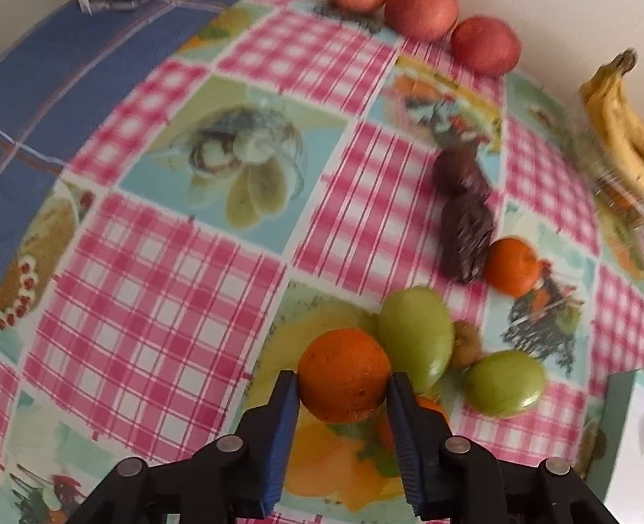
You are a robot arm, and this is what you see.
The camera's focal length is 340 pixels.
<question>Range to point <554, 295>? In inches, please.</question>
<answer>8.5in.</answer>
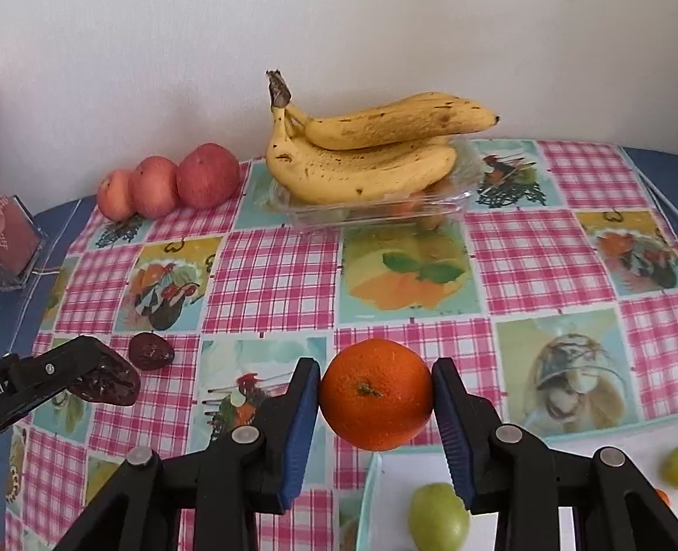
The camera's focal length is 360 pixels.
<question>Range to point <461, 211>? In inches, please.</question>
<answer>13.4in.</answer>
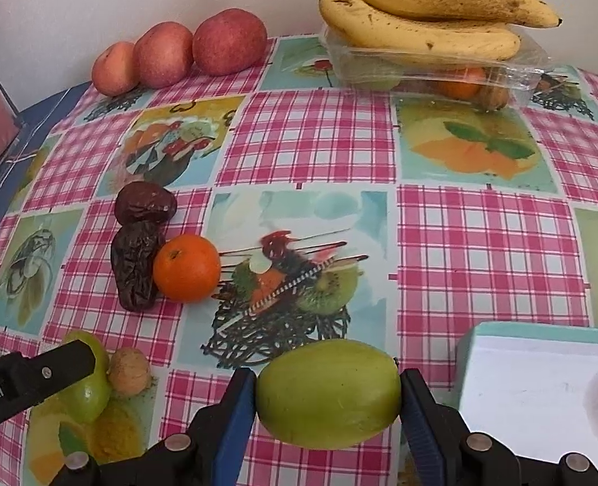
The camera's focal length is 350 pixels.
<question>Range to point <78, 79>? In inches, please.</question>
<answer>17.3in.</answer>
